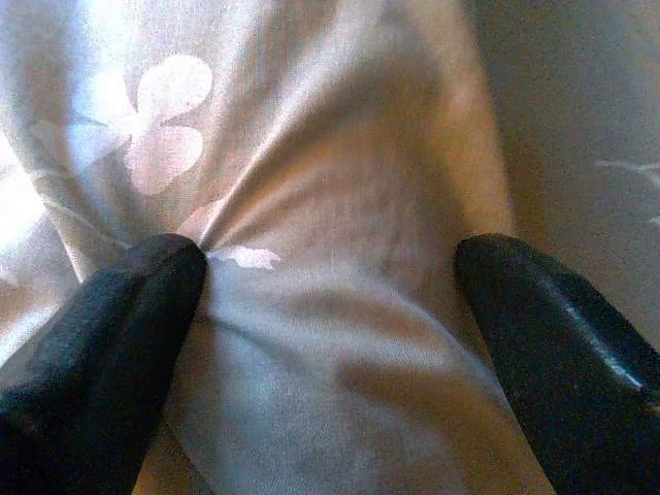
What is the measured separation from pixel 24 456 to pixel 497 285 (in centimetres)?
8.1

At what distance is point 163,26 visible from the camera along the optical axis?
0.301ft

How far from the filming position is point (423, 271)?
0.306 ft

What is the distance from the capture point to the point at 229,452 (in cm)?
7.9

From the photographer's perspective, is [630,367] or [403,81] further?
[403,81]

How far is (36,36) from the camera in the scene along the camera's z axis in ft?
0.31

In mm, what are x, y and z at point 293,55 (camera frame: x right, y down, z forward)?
(-6, -39, 86)

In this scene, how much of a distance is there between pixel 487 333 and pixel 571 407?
0.02 m

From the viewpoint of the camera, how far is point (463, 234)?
10.1 cm

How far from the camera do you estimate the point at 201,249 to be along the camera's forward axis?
9.6cm

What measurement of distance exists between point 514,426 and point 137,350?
0.07 meters

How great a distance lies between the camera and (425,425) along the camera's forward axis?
0.265ft

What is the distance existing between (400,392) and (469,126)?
63 mm

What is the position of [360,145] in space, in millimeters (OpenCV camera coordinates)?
(8, -21, 88)

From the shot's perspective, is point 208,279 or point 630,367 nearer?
point 630,367

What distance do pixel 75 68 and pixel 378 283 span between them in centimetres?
8.4

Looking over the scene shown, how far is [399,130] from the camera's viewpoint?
0.09 meters

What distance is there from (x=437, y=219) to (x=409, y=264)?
1.4cm

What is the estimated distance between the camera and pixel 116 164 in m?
0.09

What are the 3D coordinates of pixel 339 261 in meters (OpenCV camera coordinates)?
(0.003, 0.004, 0.087)

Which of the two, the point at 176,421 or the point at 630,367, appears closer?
the point at 630,367
